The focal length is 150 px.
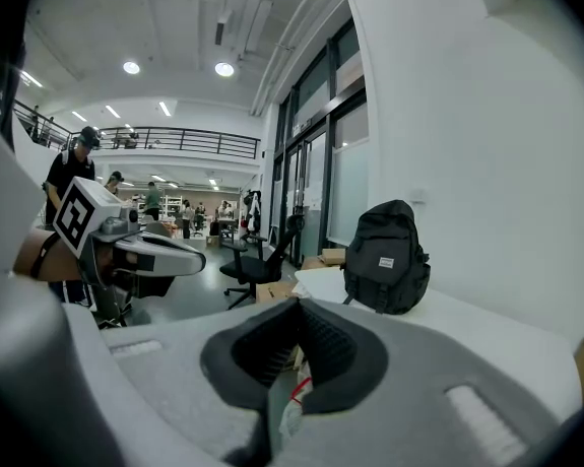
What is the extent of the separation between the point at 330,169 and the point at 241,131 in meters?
4.16

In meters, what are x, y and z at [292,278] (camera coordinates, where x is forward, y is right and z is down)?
(2.434, -0.001, 0.731)

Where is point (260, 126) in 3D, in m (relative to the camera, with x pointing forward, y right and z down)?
(4.574, -1.110, -3.710)

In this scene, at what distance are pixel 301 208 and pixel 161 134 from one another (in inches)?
204.37

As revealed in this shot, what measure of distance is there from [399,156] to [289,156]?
2.78 metres

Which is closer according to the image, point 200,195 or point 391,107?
point 391,107

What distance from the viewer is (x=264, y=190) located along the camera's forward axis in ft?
13.44

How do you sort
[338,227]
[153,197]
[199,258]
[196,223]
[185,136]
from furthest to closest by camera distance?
[196,223] → [185,136] → [153,197] → [338,227] → [199,258]

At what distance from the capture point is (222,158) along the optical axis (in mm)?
4255

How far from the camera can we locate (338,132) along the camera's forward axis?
1.87m

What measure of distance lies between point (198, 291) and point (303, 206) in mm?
2086

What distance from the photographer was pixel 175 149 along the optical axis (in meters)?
3.72

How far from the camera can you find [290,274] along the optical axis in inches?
101.99

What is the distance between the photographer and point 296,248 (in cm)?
287.6

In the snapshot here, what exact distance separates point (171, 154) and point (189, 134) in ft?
2.91

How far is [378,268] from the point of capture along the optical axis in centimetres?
47.9

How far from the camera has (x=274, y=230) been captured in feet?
13.55

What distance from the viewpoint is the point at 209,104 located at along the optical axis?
386.0 centimetres

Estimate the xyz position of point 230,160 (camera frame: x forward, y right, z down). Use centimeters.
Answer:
(433.3, -196.0, -226.6)

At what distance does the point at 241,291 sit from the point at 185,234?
4.21 meters

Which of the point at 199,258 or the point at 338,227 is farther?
the point at 338,227

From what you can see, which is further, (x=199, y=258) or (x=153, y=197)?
(x=153, y=197)

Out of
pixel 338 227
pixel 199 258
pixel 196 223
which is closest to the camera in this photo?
pixel 199 258
